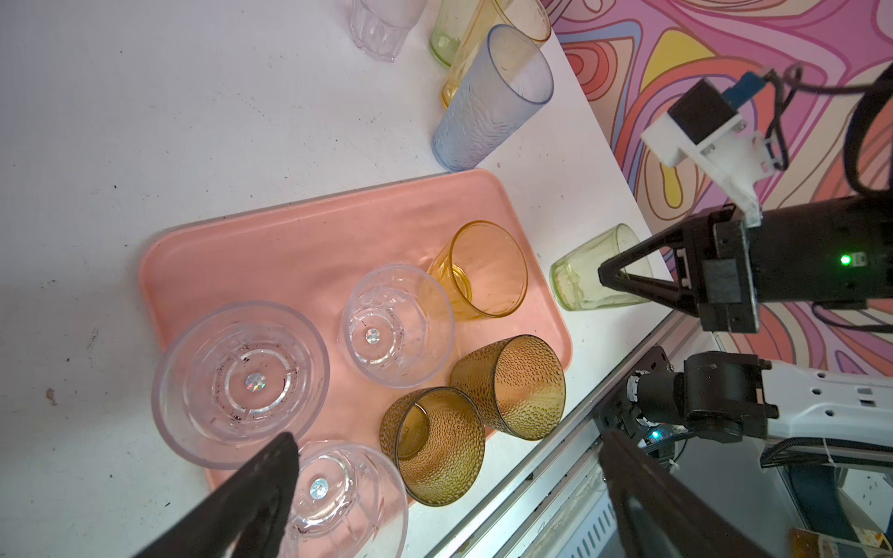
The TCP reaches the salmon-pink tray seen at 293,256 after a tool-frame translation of 14.0 centimetres to the left, 2.7 centimetres down and 19.7 centimetres forward.
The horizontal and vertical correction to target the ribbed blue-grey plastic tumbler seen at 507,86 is 5.3 centimetres to the right and 10.2 centimetres up.
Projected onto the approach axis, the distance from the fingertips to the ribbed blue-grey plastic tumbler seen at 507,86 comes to 26.1 centimetres.
